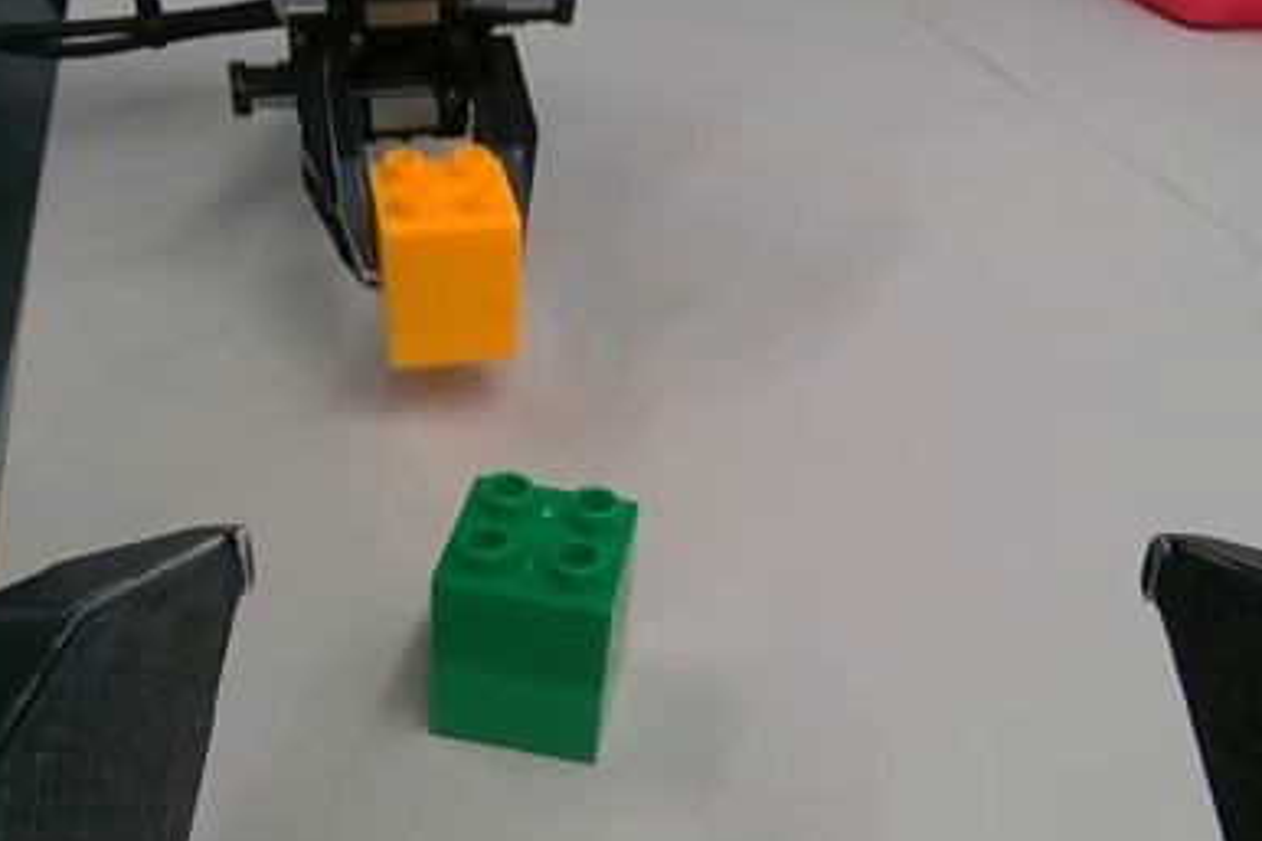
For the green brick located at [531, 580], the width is 3.2 cm.
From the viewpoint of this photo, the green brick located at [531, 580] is 21.8 cm away.
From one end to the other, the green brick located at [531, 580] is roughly 4.6 cm.
